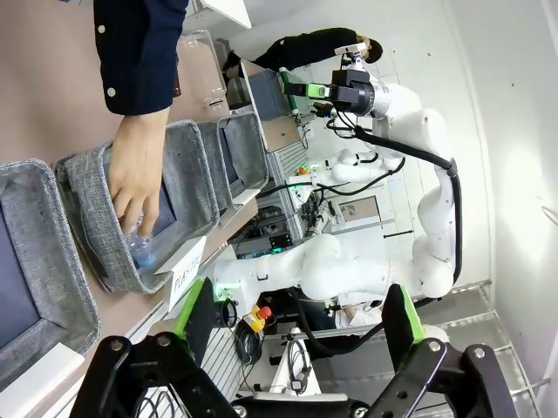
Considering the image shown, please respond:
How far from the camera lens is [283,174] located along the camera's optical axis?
2.044 meters

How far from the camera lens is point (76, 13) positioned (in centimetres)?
42.1

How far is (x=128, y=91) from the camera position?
1.005ft

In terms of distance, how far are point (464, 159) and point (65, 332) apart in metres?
3.570

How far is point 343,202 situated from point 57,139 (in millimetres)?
2670

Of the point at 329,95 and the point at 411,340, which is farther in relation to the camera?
the point at 329,95

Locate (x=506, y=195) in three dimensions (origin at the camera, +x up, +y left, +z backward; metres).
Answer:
(0.174, -2.186, -2.477)

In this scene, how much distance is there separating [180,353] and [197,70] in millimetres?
910

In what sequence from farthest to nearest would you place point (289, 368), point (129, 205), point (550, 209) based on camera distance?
point (550, 209)
point (289, 368)
point (129, 205)

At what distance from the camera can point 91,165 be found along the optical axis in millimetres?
350

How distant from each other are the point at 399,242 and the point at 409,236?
0.433 ft

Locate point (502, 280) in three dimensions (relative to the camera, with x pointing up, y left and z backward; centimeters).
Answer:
(-72.1, -239.9, -274.3)

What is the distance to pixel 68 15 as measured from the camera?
1.321 feet

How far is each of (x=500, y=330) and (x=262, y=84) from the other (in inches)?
130.70

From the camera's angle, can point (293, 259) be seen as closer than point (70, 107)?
No

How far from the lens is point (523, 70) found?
1.683m

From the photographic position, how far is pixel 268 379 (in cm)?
111.3

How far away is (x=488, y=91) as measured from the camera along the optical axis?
2.389 meters

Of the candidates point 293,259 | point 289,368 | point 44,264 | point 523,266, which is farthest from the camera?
point 523,266

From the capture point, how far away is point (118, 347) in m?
0.091

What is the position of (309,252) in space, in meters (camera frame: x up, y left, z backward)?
(-0.115, -0.088, -0.917)

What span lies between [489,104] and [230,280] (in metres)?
2.944

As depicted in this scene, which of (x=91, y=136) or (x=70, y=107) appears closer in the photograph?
(x=70, y=107)
